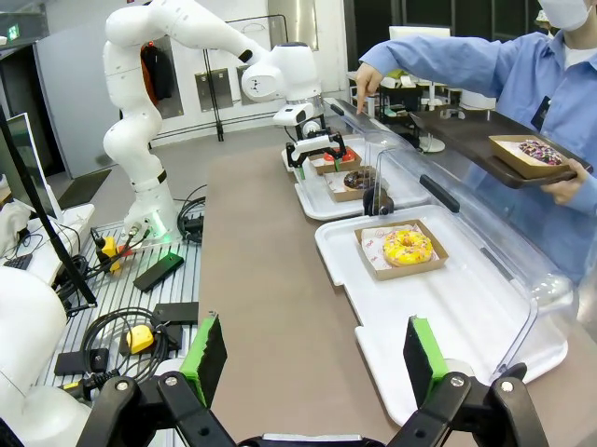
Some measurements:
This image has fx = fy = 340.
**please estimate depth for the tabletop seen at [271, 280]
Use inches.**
~24.3 in

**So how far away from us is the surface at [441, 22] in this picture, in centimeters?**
~365.4 cm

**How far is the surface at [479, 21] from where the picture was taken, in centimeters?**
~366.9 cm

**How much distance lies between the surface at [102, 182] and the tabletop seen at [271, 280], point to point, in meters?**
~3.547 m

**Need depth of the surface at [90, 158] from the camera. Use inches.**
~145.8 in

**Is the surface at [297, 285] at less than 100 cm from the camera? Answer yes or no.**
Yes

